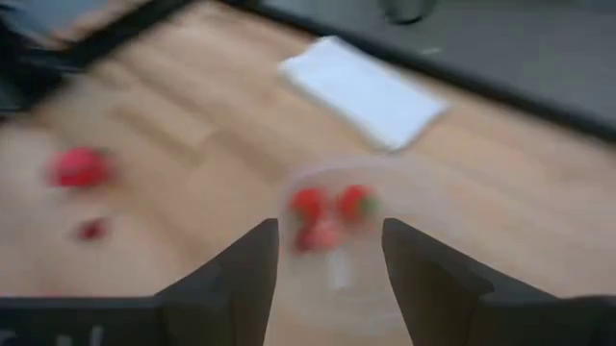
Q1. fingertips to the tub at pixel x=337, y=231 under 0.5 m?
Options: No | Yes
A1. Yes

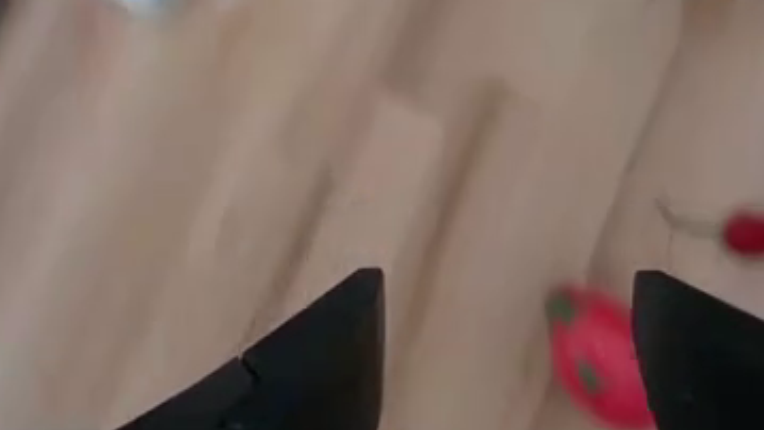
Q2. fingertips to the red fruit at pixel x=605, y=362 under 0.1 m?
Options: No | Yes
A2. No

